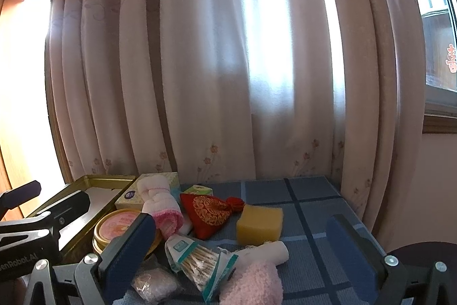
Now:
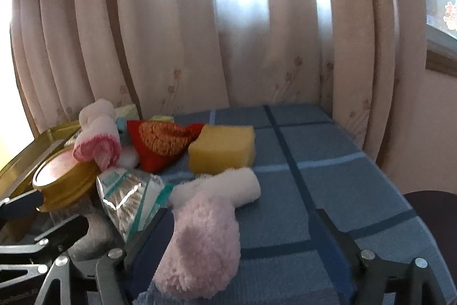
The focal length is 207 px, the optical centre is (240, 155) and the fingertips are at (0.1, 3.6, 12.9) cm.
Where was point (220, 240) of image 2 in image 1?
[273, 289]
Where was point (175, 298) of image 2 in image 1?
out of view
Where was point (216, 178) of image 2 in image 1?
[259, 248]
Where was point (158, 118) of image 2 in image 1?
[200, 189]
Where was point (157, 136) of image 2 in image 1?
[208, 210]
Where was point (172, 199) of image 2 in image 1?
[235, 264]
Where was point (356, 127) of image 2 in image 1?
[359, 200]
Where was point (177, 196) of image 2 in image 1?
[237, 262]
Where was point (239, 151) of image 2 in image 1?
[274, 230]
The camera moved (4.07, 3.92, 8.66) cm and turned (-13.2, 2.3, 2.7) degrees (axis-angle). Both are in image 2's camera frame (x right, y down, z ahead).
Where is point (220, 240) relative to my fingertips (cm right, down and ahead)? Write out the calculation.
Same point in image 1: (273, 289)
Lens distortion: too large to triangulate
Estimated depth ~ 10.6 cm
Right of the camera ~ -1.1 cm
Down from the camera ~ 4.6 cm
Offset = (right, down, depth) - fingertips = (-1.1, 4.6, 10.6) - (0.1, 3.6, 12.9) = (-1.2, 1.0, -2.3) cm
Between the fingers? yes
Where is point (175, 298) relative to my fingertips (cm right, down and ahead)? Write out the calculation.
Same point in image 1: out of view, so can't triangulate
Estimated depth ~ 11.2 cm
Right of the camera ~ -4.4 cm
Down from the camera ~ 9.8 cm
Offset = (right, down, depth) - fingertips = (-4.4, 9.8, 11.2) - (0.1, 3.6, 12.9) = (-4.5, 6.2, -1.7) cm
Between the fingers? no
